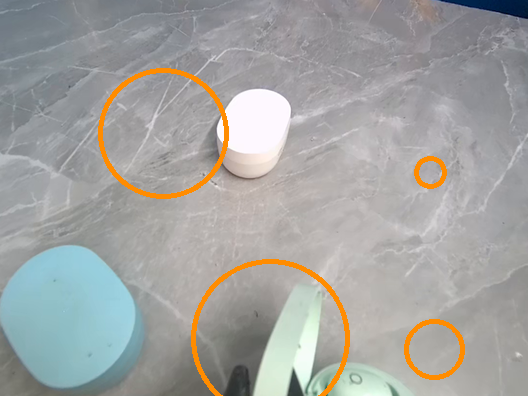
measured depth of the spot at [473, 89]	276 millimetres
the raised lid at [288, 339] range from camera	88 millimetres
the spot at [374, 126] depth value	240 millimetres
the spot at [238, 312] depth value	154 millimetres
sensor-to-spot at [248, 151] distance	182 millimetres
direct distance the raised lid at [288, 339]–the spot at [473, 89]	282 millimetres
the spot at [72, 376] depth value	113 millimetres
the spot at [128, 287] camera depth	158 millimetres
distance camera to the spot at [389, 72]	283 millimetres
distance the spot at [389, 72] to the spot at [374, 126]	74 millimetres
